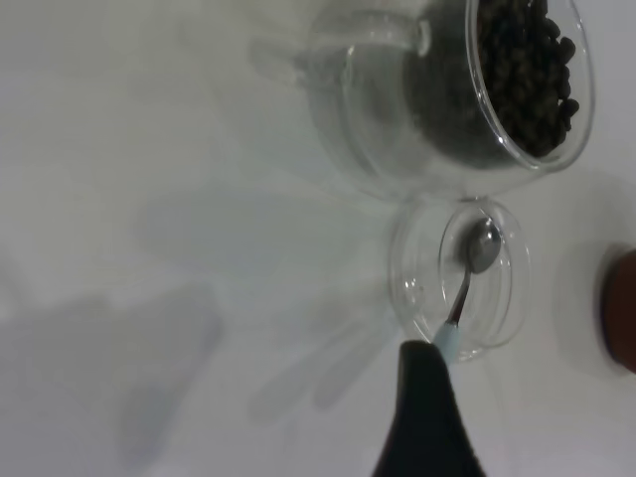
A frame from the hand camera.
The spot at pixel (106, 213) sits 206 mm from the camera.
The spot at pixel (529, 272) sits 360 mm from the camera.
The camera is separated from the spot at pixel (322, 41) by 271 mm.
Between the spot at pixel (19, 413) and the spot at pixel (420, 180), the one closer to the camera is the spot at pixel (19, 413).
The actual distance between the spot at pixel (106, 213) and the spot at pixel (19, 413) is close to 68 mm.
